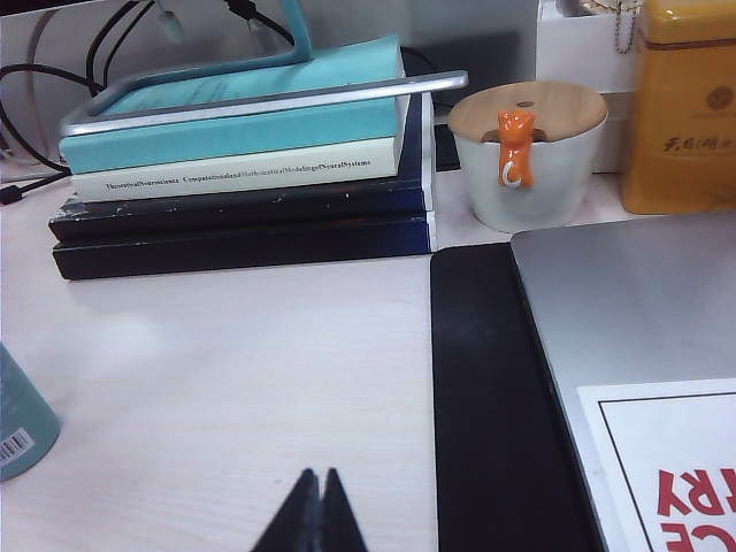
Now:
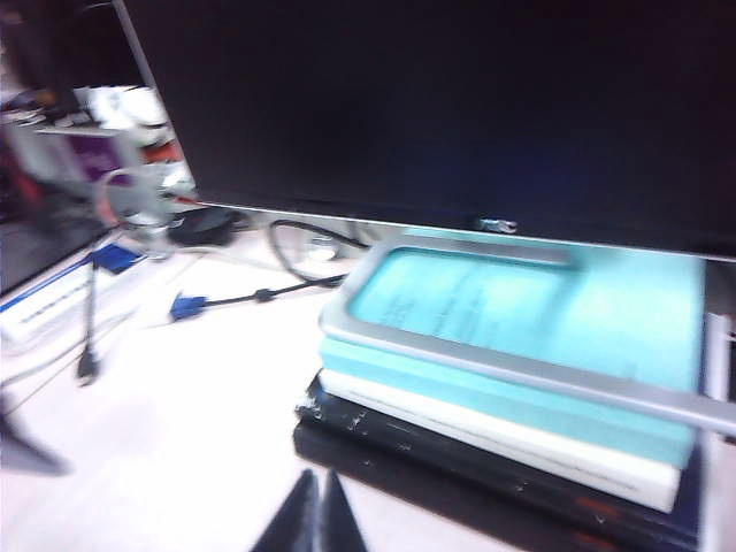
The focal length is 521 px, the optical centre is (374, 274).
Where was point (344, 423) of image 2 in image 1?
[105, 214]
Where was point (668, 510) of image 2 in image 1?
[395, 170]
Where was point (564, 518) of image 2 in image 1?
[321, 210]
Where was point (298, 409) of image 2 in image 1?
[53, 222]
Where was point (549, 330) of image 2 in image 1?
[283, 85]
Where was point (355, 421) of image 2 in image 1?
[117, 209]
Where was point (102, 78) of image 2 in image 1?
out of view
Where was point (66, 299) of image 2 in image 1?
out of view
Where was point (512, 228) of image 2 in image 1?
out of view
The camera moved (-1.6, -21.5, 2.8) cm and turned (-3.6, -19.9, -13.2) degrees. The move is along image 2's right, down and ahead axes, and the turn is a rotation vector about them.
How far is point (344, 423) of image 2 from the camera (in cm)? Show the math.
In image 1: (105, 214)
Lens distortion: small
Corrected for the turn = (105, 214) rotated by (3.6, 19.9, 13.2) degrees = (325, 153)
Disparity in y = 153 - 423 = -270 px
Pixels from centre = 153 - 274 = -121 px
Depth = (focal length * move down - pixels from centre * move ahead) / disparity = (521 * (-21.5) - (-121) * 2.8) / (-270) = (-11201.5 - (-338.8)) / (-270) = -10862.7 / (-270) = 40.2 cm
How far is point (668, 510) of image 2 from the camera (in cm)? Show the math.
In image 1: (395, 170)
Lens distortion: small
Corrected for the turn = (395, 170) rotated by (3.6, 19.9, 13.2) degrees = (618, 155)
Disparity in y = 155 - 510 = -355 px
Pixels from centre = 155 - 274 = -119 px
Depth = (focal length * move down - pixels from centre * move ahead) / disparity = (521 * (-21.5) - (-119) * 2.8) / (-355) = (-11201.5 - (-333.2)) / (-355) = -10868.3 / (-355) = 30.6 cm
